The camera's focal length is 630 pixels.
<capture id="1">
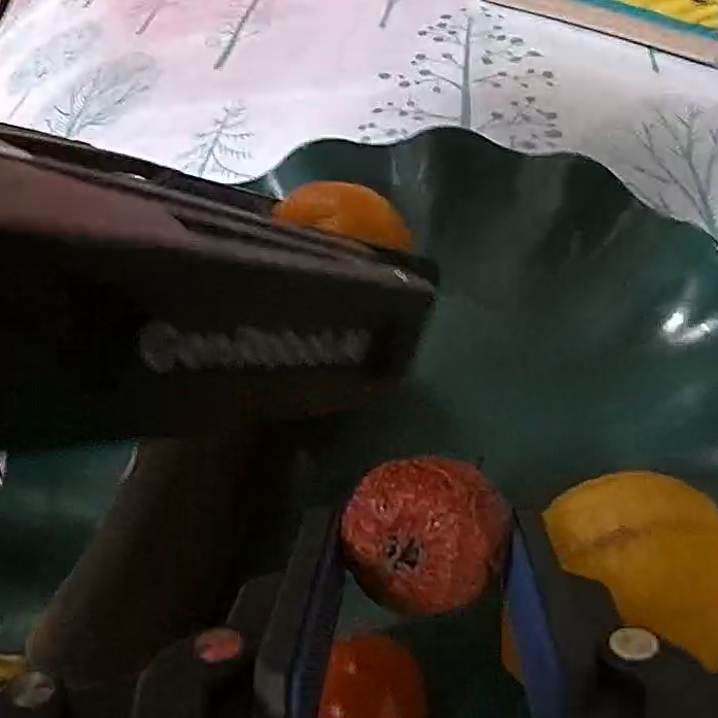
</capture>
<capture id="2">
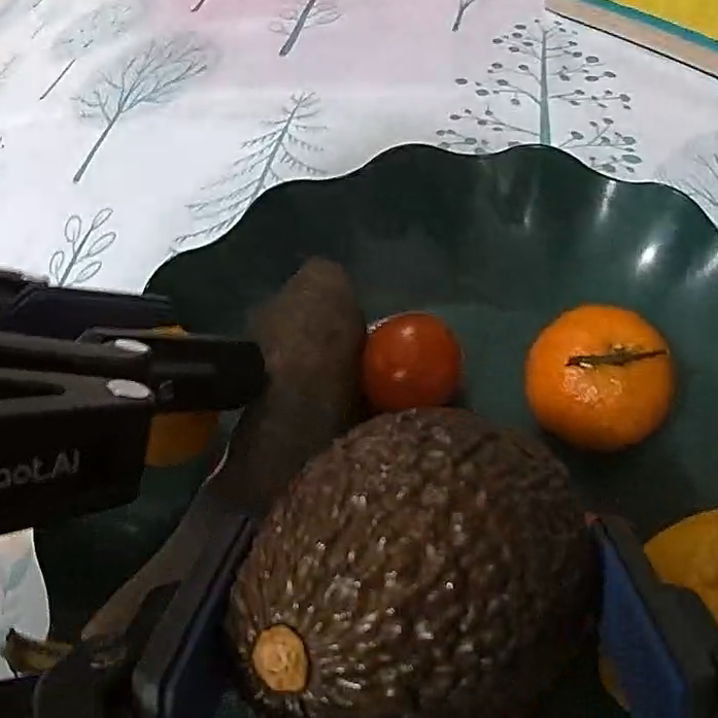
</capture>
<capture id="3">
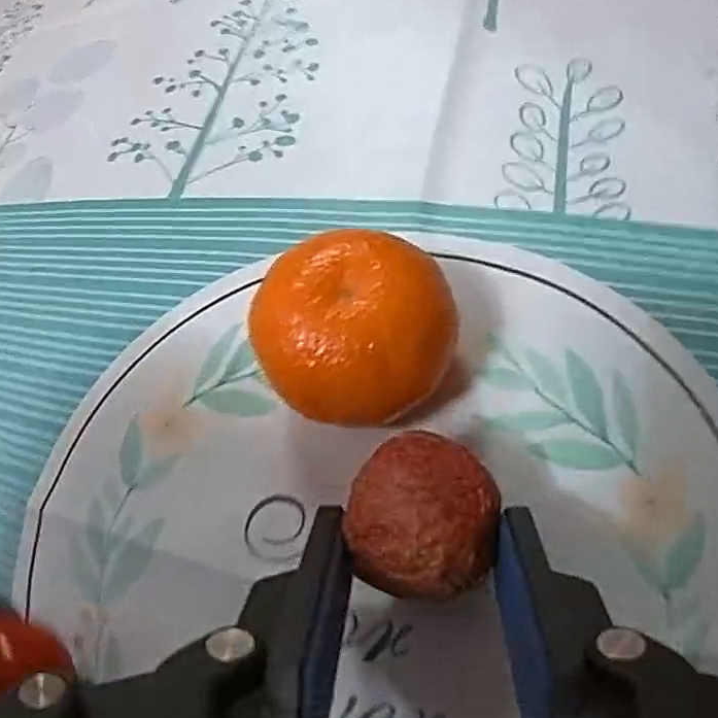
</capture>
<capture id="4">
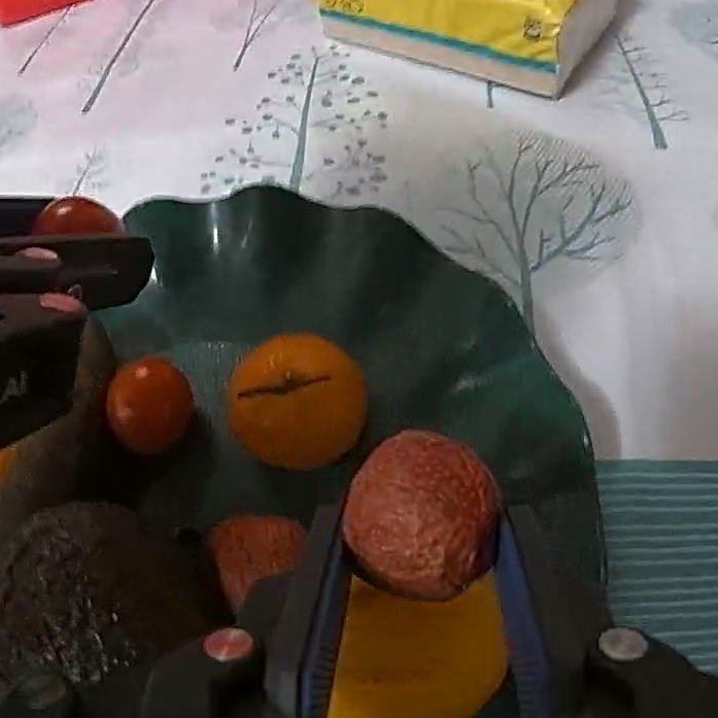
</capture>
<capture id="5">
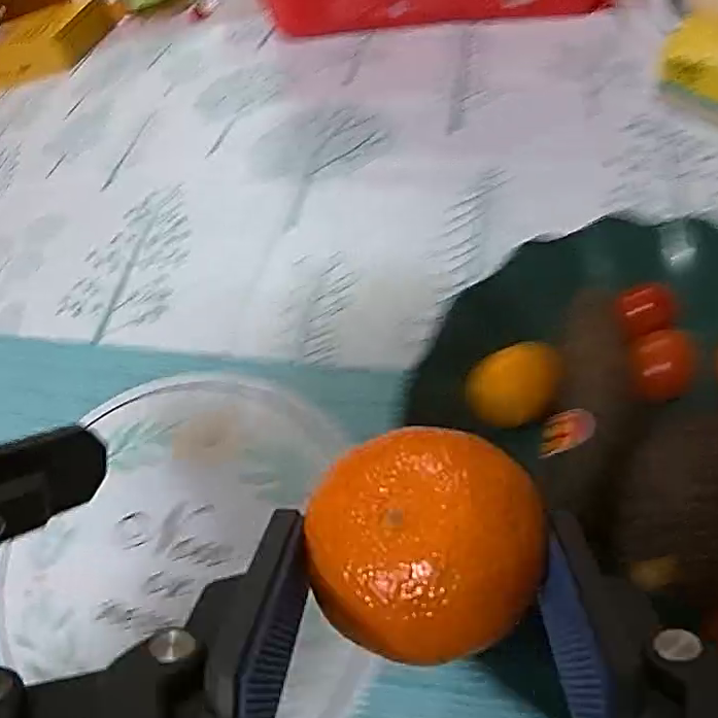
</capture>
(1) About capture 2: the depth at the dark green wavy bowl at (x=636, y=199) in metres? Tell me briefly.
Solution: The camera is 0.188 metres from the dark green wavy bowl at (x=636, y=199).
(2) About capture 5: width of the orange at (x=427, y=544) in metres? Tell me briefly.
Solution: My estimate is 0.043 metres.
